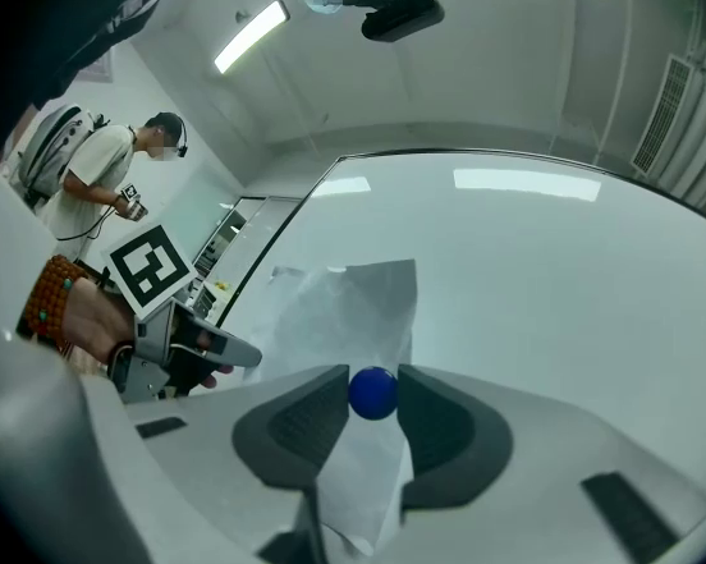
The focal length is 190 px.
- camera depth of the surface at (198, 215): 271.4 cm
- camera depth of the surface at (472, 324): 18.3 cm
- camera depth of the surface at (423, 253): 25.2 cm
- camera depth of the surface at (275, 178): 280.7 cm
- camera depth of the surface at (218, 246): 272.2 cm
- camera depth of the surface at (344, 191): 42.5 cm
